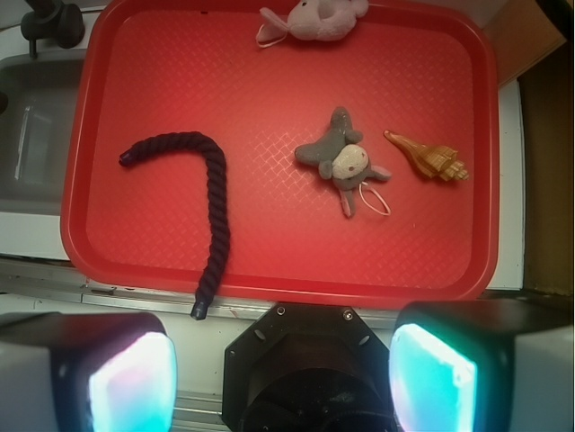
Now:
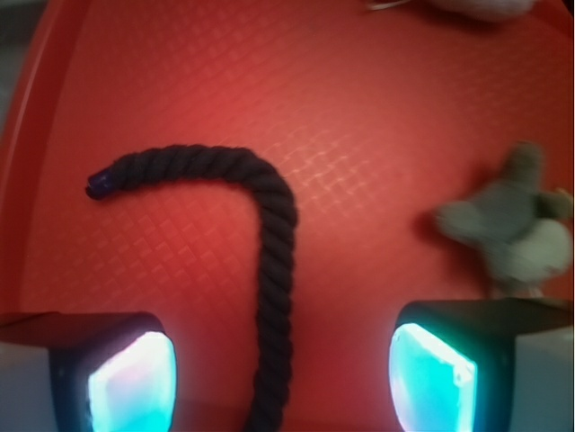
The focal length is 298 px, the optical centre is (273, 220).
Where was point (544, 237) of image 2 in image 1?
[345, 153]
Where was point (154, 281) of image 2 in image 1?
[156, 206]
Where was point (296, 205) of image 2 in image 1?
[227, 159]
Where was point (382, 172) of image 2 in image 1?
[272, 136]
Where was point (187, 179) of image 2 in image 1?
[169, 152]
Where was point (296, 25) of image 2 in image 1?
[220, 63]
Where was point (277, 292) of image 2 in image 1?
[217, 201]
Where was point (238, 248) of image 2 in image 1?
[199, 184]
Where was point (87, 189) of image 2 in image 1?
[119, 161]
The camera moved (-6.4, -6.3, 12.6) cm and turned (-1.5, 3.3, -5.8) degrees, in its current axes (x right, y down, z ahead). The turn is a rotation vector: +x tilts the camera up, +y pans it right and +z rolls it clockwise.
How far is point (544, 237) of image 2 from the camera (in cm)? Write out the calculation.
Match in image 1: (345, 153)
Lens distortion: too large to triangulate
Depth ≈ 11.8 cm
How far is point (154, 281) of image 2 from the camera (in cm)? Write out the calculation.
Match in image 1: (156, 206)
Lens distortion: small
With the camera's turn undone = (156, 206) rotated by (1.5, -3.3, 5.8) degrees = (138, 185)
Shift in y = 185 - 281 = -96 px
Pixels from centre = 185 - 220 = -35 px
Depth = (focal length * move down - pixels from centre * move ahead) / shift = (298 * (-6.3) - (-35) * 12.6) / (-96) = (-1877.4 - (-441)) / (-96) = -1436.4 / (-96) = 15.0 cm
